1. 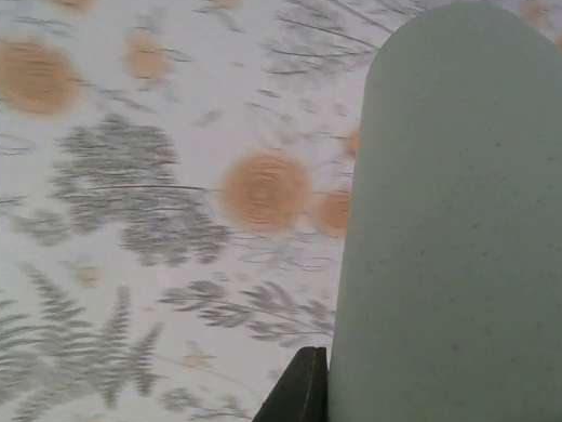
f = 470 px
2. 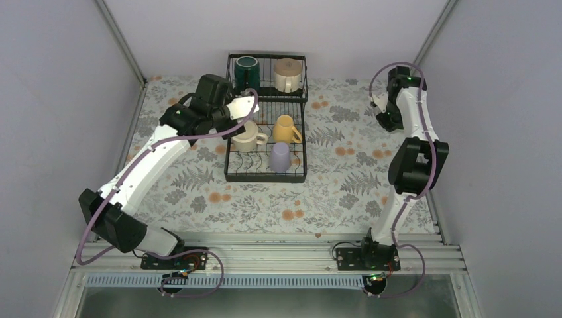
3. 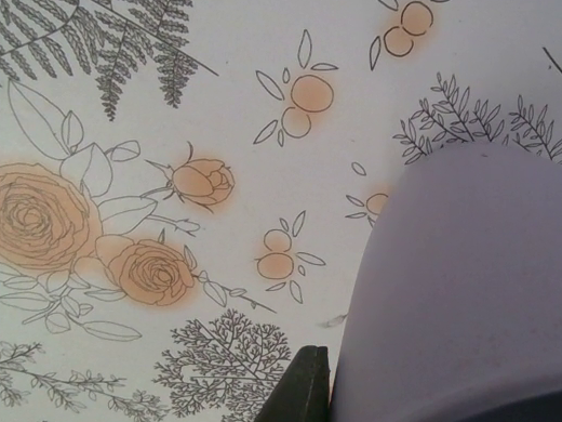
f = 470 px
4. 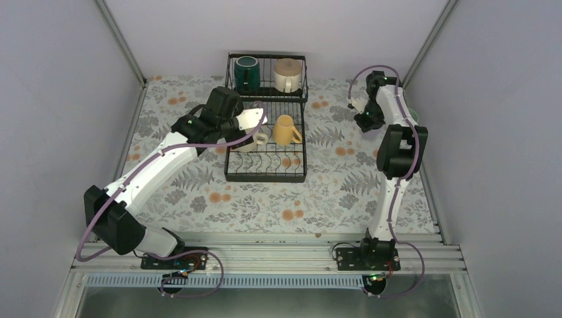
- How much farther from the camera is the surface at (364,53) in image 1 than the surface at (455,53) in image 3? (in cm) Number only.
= 7.5
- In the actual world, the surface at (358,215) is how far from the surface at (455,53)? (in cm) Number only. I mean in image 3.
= 6.0
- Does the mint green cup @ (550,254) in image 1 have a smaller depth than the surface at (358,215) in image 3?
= Yes
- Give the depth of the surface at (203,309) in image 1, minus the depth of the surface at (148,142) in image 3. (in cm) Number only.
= 10.3
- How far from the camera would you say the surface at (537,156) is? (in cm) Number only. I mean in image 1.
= 7.0
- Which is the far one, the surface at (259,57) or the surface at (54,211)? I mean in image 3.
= surface at (54,211)
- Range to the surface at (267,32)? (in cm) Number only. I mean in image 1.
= 19.9
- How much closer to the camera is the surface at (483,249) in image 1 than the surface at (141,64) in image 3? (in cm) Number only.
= 7.4
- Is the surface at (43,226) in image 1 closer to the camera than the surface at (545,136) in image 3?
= No
